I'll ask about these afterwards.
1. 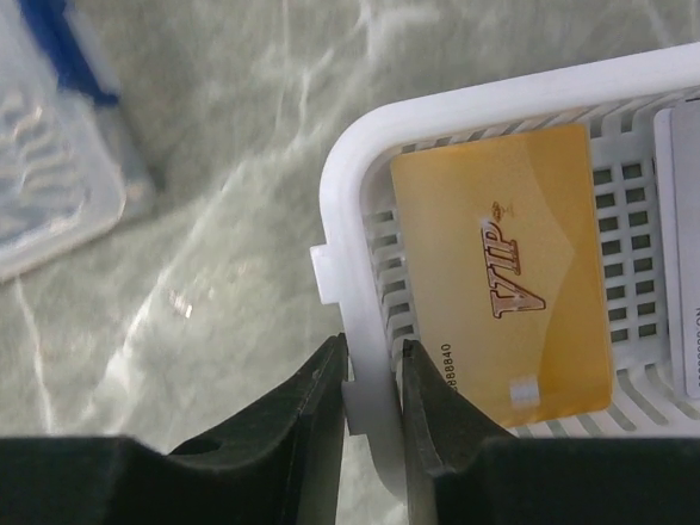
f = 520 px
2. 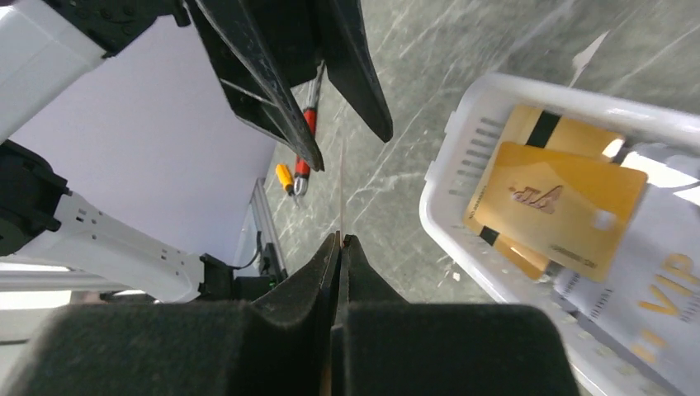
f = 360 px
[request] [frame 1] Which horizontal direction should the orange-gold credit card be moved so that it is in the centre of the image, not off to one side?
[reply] left
